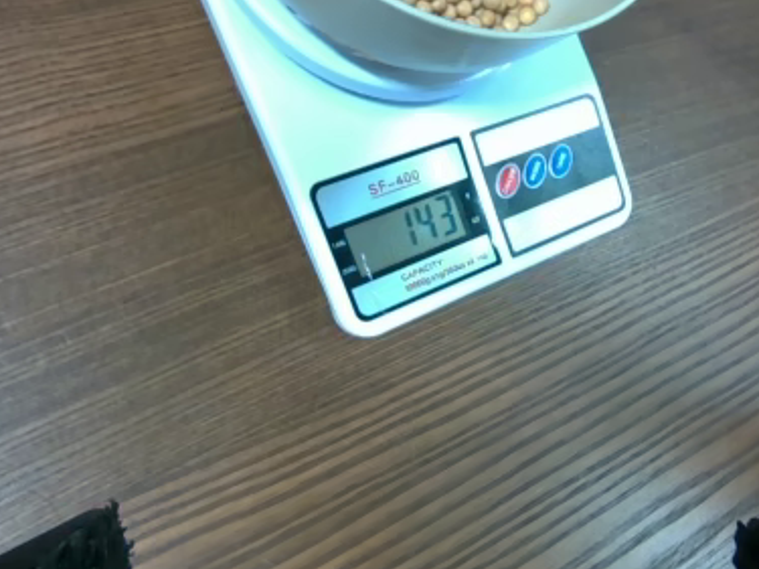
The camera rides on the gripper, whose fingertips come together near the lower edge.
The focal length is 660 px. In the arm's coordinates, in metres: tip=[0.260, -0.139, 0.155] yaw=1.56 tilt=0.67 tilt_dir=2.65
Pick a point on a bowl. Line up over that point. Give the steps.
Bowl: at (381, 31)
Spot straight below the gripper: (291, 457)
Gap right in the picture: about 0.010 m
Gap up in the picture: about 0.130 m
Picture right, in the arm's axes = (cos(yaw), sin(yaw)) = (cos(1.56), sin(1.56)) = (0.011, 1.000)
Picture up, in the arm's axes = (-sin(yaw), cos(yaw)) = (-1.000, 0.011)
Move = gap right * picture right + gap up * picture up = 0.010 * (0.011, 1.000) + 0.130 * (-1.000, 0.011) = (-0.130, 0.011) m
Target = tip + move = (0.260, -0.139) + (-0.130, 0.011) = (0.130, -0.128) m
Distance to move = sqrt((-0.130)^2 + 0.011^2) = 0.130 m
Lined up already (within 0.02 m)? 0.130 >= 0.02, so no
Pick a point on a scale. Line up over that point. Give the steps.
Scale: at (454, 177)
Spot straight below the gripper: (291, 457)
Gap right in the picture: about 0.058 m
Gap up in the picture: about 0.113 m
Picture right, in the arm's axes = (cos(yaw), sin(yaw)) = (cos(1.56), sin(1.56)) = (0.011, 1.000)
Picture up, in the arm's axes = (-sin(yaw), cos(yaw)) = (-1.000, 0.011)
Move = gap right * picture right + gap up * picture up = 0.058 * (0.011, 1.000) + 0.113 * (-1.000, 0.011) = (-0.112, 0.059) m
Target = tip + move = (0.260, -0.139) + (-0.112, 0.059) = (0.148, -0.080) m
Distance to move = sqrt((-0.112)^2 + 0.059^2) = 0.127 m
Lined up already (within 0.02 m)? 0.127 >= 0.02, so no
